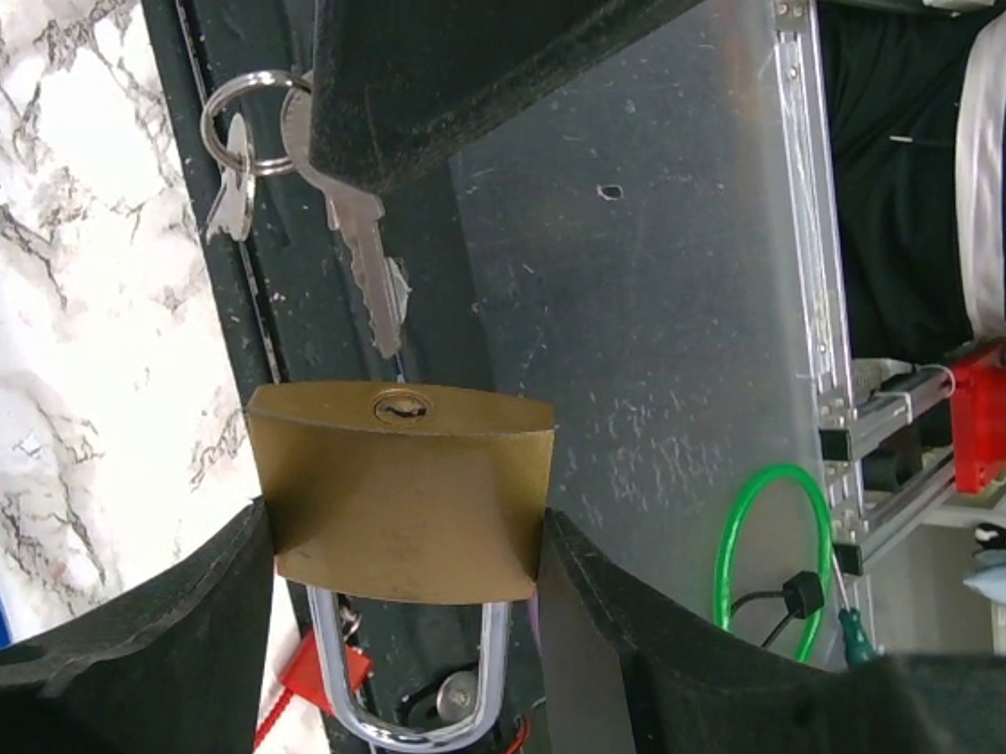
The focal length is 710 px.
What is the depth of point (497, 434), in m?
0.123
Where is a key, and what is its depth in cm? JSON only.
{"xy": [355, 211], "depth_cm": 10.8}
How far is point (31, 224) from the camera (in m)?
0.269
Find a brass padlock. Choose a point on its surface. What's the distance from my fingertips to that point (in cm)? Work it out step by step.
Where the fingertips would meet: at (411, 529), depth ≈ 14.9 cm
Brass padlock: at (404, 490), depth ≈ 12.9 cm
Forward = object depth - fingertip depth = 12.9 - 14.9 = -2.0 cm
Right of the fingertips ≈ -0.1 cm
Down from the fingertips ≈ -1.0 cm
Total distance = √(forward² + right² + down²) = √((-2.0)² + (-0.1)² + (-1.0)²) = 2.2 cm
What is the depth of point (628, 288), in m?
0.486
